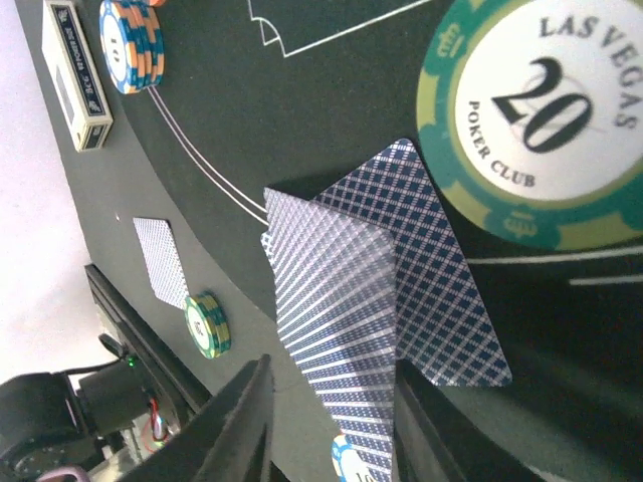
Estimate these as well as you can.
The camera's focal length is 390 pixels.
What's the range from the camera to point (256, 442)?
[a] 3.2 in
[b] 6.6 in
[a]
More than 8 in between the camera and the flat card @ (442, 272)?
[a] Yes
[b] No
[b]
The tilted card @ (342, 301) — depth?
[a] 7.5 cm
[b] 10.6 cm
[b]
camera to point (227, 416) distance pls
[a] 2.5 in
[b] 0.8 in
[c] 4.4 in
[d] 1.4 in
[a]
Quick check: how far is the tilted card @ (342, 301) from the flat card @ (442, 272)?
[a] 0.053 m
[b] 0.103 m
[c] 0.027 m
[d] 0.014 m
[c]
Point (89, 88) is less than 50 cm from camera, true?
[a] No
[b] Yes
[b]
